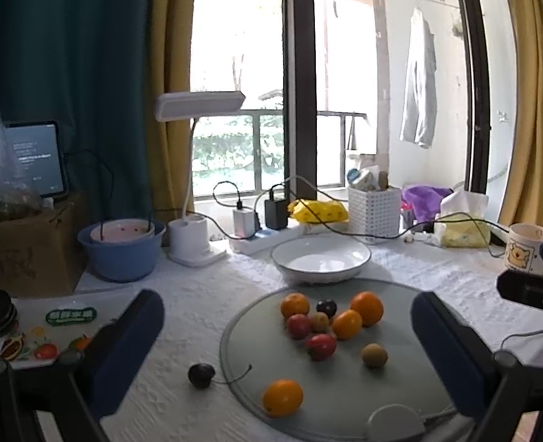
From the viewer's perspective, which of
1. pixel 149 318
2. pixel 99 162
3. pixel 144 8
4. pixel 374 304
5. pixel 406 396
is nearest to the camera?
pixel 149 318

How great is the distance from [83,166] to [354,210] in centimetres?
61.2

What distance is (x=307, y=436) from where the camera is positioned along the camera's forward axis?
206 millimetres

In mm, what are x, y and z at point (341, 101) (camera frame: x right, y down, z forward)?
(547, -938, 2193)

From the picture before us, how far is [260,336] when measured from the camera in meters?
0.35

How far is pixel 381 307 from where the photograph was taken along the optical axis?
0.34 meters

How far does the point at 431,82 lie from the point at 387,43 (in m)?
0.78

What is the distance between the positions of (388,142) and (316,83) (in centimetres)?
181.2

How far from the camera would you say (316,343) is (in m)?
0.30

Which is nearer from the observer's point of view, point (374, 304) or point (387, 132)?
point (374, 304)

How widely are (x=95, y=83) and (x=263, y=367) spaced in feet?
1.97

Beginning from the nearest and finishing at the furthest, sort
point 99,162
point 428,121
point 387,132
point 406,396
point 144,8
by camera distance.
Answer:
point 406,396 < point 144,8 < point 99,162 < point 428,121 < point 387,132

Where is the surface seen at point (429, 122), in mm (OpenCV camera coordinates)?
(867, -541, 1432)

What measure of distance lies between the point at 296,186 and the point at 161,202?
342mm

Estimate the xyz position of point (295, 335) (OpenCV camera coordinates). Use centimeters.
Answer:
(2.7, 13.4, 33.4)

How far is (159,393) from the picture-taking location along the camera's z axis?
9.92 inches

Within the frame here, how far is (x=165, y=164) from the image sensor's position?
56.2cm

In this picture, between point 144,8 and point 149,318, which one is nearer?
point 149,318

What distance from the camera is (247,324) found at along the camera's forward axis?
0.37m

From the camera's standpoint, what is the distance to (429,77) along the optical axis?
4.532 feet

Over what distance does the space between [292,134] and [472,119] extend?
0.82m

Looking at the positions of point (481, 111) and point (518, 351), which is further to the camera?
point (481, 111)

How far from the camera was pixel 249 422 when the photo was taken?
0.741 feet
